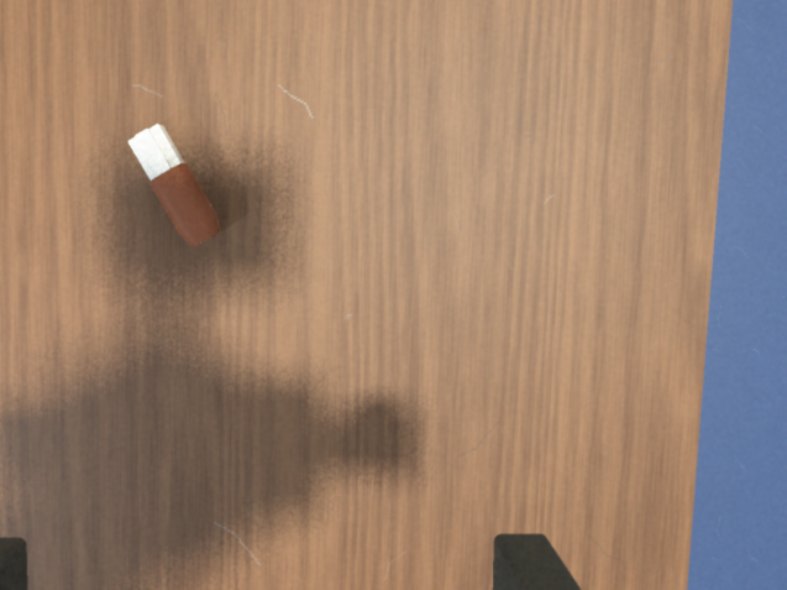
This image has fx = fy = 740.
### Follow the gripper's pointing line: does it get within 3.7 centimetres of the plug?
no

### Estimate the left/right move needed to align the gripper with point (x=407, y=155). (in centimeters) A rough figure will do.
right 4 centimetres

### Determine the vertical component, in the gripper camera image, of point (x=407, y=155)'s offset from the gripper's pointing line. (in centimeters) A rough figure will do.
up 9 centimetres

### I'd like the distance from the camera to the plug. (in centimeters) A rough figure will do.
~24 centimetres

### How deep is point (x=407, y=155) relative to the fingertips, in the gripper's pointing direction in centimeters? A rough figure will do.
~12 centimetres

